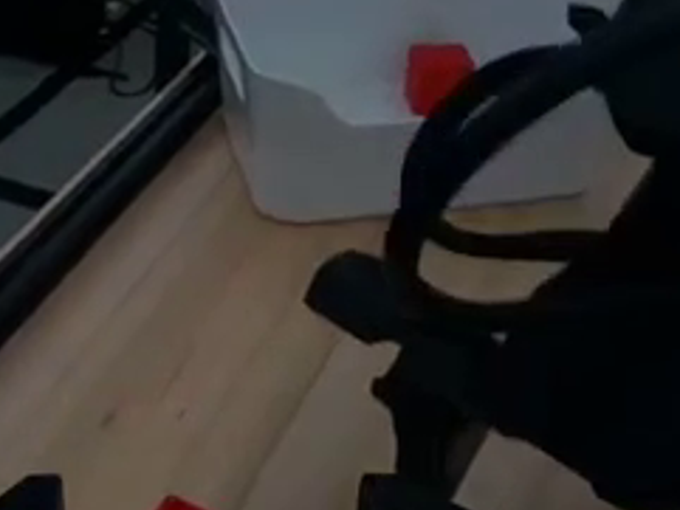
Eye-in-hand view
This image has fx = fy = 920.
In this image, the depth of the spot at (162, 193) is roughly 48.2 cm.
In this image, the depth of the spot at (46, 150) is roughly 202.2 cm.
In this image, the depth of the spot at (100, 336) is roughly 39.3 cm.
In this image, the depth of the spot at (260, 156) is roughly 45.3 cm.
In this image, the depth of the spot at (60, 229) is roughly 42.9 cm.
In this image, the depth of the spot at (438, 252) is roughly 45.9 cm.
